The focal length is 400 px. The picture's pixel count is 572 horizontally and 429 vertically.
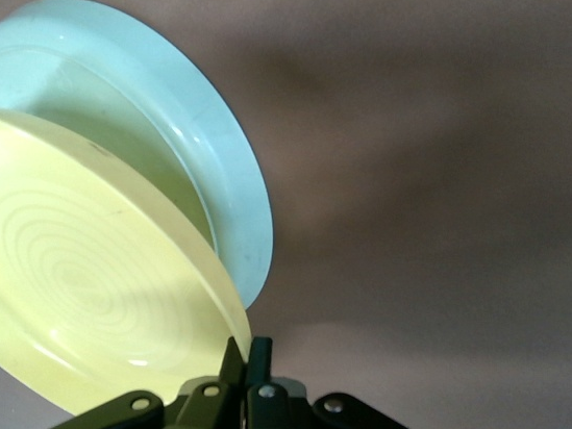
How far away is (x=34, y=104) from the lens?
166mm

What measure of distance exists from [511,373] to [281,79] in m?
0.15

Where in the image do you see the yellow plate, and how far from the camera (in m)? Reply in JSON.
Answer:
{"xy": [69, 287], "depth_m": 0.179}

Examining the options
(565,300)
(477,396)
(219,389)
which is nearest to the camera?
(219,389)

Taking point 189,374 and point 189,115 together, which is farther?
point 189,374

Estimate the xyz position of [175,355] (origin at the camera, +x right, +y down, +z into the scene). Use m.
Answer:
(-0.049, 0.063, 0.179)

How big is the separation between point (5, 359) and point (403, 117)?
210mm

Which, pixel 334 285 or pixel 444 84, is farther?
pixel 334 285

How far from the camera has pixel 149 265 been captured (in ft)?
0.51

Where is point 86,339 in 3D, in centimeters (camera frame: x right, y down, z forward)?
(-9.8, 6.2, 19.6)

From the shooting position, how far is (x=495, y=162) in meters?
0.13

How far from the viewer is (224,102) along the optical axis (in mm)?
160

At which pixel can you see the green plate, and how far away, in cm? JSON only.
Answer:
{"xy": [194, 141], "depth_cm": 15.3}

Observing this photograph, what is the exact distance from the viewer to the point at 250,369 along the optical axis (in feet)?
0.44

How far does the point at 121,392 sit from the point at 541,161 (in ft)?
0.67

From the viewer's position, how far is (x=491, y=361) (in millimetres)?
167

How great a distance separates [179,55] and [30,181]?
7.4 centimetres

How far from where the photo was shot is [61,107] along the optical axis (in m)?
0.16

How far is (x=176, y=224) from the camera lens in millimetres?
126
